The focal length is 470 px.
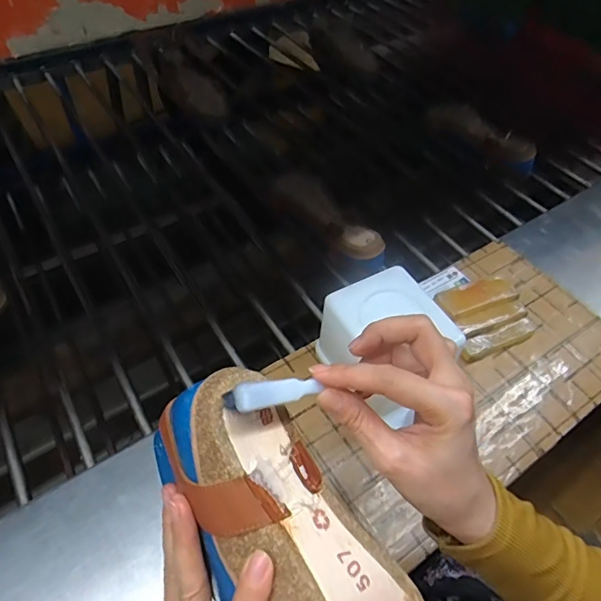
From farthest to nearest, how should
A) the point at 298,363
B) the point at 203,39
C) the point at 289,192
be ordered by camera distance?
the point at 203,39
the point at 289,192
the point at 298,363

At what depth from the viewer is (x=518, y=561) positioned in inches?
11.13

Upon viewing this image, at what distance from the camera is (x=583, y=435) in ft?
4.175

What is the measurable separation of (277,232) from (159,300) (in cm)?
27.0

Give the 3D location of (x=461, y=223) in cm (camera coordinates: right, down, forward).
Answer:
(27.1, -13.0, 77.8)

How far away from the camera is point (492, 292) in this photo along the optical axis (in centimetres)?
54.9

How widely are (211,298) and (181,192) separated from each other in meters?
0.220

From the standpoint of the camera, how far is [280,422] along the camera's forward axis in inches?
10.52

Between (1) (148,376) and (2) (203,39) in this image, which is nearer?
(1) (148,376)

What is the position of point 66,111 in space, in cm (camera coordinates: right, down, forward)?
(-50.9, -41.3, 100.4)

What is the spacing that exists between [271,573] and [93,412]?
2.202 feet

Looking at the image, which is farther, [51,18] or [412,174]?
[412,174]

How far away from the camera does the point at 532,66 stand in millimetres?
1101

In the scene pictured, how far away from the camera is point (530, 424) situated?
495 millimetres

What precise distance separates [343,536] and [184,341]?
2.288ft

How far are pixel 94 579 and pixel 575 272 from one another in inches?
25.98

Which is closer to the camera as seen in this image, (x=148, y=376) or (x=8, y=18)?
(x=8, y=18)

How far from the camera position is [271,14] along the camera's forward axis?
1217 millimetres

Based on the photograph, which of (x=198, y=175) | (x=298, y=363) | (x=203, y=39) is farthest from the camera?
(x=203, y=39)

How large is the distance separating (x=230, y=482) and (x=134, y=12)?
0.785 ft

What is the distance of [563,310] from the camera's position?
0.589 m

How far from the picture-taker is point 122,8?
0.737 ft

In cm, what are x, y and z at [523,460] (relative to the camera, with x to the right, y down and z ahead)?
(22.3, 16.0, 47.3)
